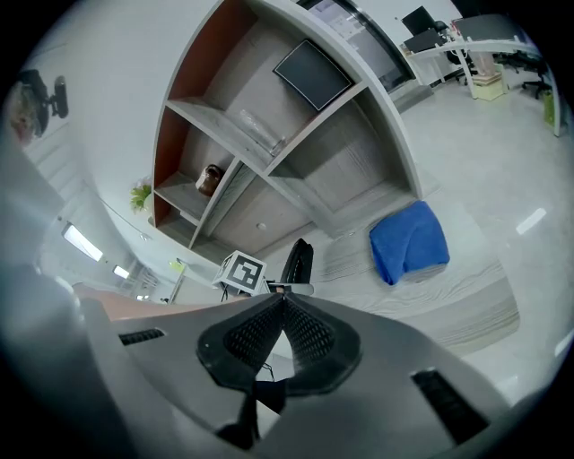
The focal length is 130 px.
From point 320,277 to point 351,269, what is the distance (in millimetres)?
91

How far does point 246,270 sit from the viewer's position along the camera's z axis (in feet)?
0.757

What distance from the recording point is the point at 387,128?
0.188 meters

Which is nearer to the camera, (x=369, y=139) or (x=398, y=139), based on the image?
(x=398, y=139)

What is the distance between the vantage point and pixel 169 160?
33.2cm

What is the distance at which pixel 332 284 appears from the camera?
1.044 feet

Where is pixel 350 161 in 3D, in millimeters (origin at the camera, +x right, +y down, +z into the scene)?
(181, -192, 344)

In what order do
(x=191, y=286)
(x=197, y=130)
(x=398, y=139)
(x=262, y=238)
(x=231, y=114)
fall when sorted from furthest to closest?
1. (x=191, y=286)
2. (x=262, y=238)
3. (x=197, y=130)
4. (x=231, y=114)
5. (x=398, y=139)

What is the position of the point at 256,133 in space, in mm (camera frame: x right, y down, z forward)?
(-77, -246, 302)

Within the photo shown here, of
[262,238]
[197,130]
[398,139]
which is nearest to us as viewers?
[398,139]

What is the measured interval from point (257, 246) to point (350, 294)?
58.0 cm

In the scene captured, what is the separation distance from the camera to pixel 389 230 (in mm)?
231

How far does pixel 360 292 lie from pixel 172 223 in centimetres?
86.5

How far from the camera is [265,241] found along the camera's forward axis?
70.7 cm

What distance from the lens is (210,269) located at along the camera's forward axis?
1400mm

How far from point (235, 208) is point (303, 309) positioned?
552mm

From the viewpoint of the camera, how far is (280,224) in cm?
59.1

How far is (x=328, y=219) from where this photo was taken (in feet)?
1.374

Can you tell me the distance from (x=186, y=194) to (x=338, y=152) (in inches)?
20.86

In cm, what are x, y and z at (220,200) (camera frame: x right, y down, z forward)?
(-26.2, -11.2, 49.6)

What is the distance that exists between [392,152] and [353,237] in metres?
0.237

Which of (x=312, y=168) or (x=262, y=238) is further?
(x=262, y=238)

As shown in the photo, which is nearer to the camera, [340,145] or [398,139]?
[398,139]
